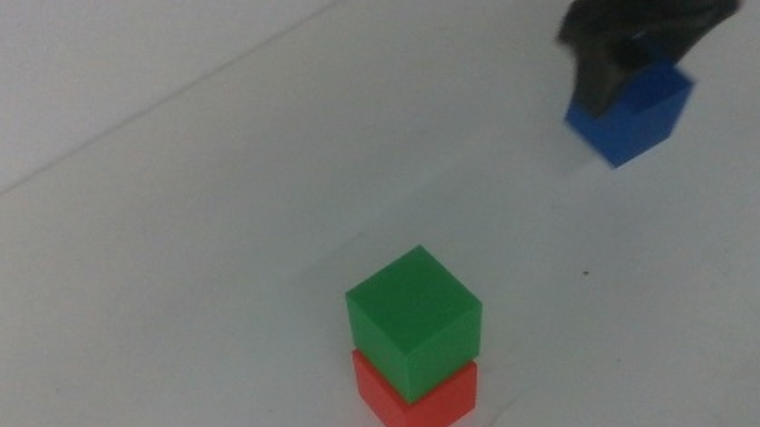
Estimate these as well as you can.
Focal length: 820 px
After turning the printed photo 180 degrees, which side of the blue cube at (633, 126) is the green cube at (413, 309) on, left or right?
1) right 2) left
1) right
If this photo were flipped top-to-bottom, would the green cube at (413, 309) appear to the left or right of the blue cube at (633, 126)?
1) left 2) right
1) left
